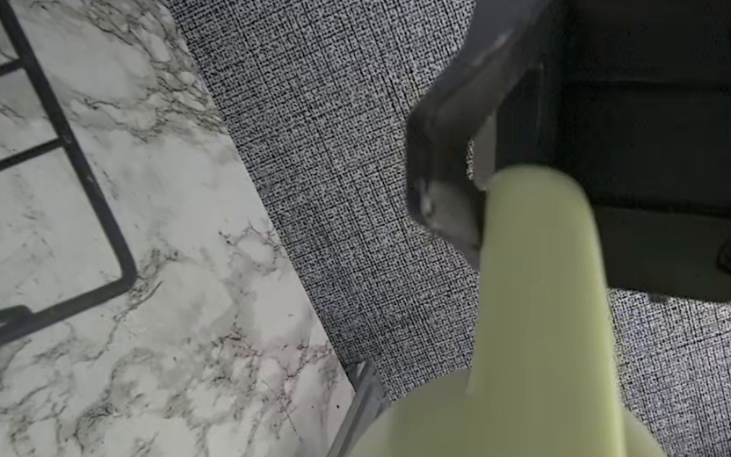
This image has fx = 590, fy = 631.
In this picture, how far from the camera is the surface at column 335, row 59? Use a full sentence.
The camera is separated from the surface at column 335, row 59 by 636 mm.
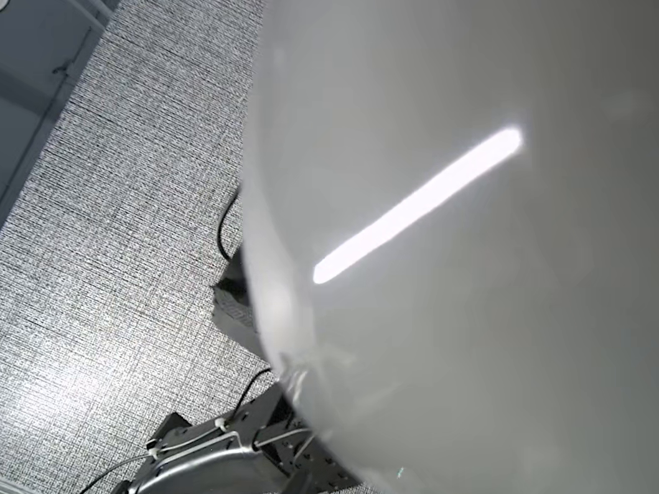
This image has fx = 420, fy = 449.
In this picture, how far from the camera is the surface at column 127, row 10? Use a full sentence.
The camera is separated from the surface at column 127, row 10 by 868 mm.
